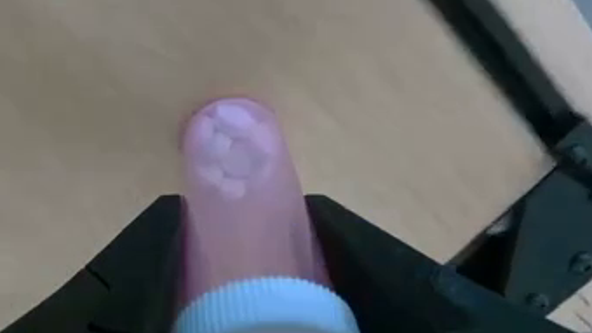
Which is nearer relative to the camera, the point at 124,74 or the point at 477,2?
the point at 124,74

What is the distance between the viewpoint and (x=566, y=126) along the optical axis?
193 mm

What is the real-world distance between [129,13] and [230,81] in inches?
1.04

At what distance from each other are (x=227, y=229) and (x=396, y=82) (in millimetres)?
64

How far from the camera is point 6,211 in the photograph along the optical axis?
120 millimetres

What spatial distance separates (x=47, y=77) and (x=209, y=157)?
0.037m

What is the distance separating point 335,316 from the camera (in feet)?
0.243

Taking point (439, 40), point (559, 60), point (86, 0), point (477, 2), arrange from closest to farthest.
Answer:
1. point (86, 0)
2. point (439, 40)
3. point (477, 2)
4. point (559, 60)

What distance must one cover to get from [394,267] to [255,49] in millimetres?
61

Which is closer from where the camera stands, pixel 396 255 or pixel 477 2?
pixel 396 255

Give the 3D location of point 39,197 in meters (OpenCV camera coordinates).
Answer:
(-0.058, 0.007, 0.121)

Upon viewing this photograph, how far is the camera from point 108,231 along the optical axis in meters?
0.130

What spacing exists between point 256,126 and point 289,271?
45 millimetres

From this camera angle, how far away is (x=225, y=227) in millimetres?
91

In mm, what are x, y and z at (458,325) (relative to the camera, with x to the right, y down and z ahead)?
(17, 17, 65)

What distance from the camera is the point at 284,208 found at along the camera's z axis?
0.099 meters

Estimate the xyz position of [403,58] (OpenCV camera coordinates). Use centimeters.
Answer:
(2.4, -2.5, 13.4)

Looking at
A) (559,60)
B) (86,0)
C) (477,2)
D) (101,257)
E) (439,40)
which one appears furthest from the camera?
(559,60)

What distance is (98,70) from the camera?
11.2 centimetres

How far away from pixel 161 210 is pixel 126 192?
3.4cm

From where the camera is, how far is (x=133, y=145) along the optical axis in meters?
0.122

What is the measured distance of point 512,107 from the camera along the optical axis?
0.152 metres

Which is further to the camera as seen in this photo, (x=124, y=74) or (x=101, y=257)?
(x=124, y=74)
